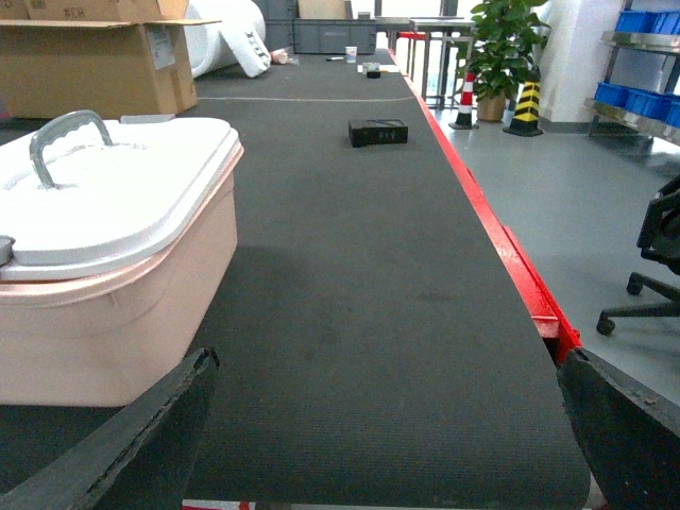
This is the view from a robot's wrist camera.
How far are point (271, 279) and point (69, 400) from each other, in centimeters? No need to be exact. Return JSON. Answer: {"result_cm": 24}
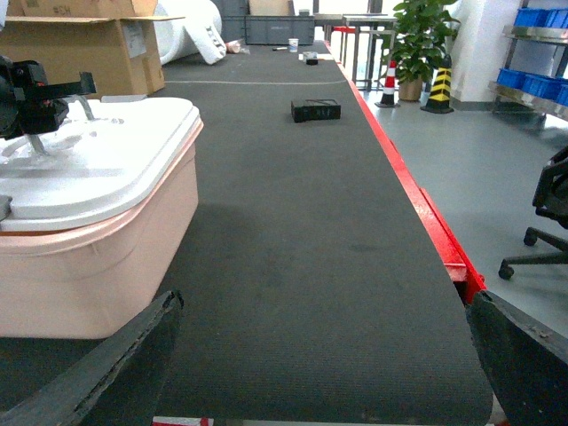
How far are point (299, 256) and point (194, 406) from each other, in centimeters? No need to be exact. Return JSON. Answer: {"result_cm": 21}
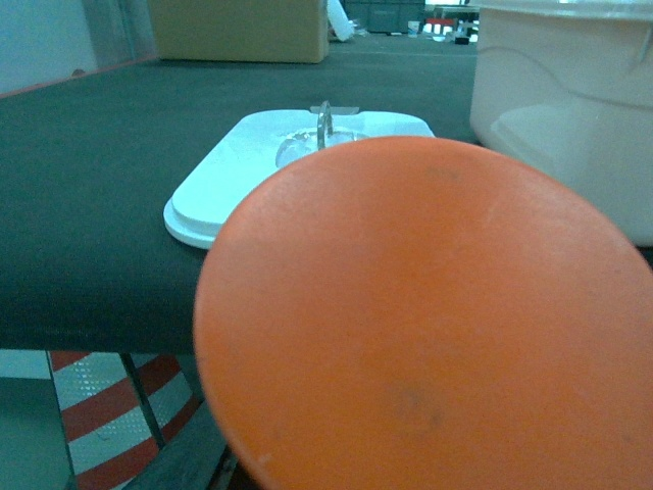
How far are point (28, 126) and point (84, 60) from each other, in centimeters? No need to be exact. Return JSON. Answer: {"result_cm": 57}
